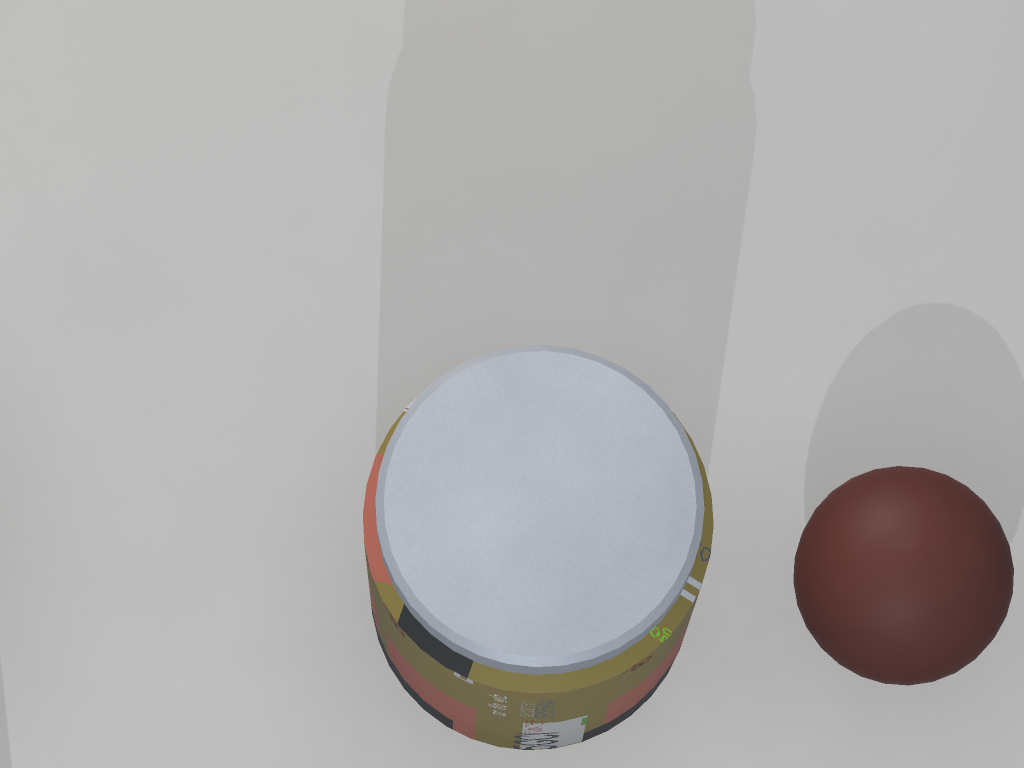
How far from the camera would you say the jar @ <535, 545> is, in inches?
=> 35.6in
Let me check the distance from the spot at <807, 560> to the ball @ <903, 575>. Answer in inches.
=> 1.1in
Can you measure the jar @ <535, 545> to the spot at <545, 583>, in inches?
=> 0.4in
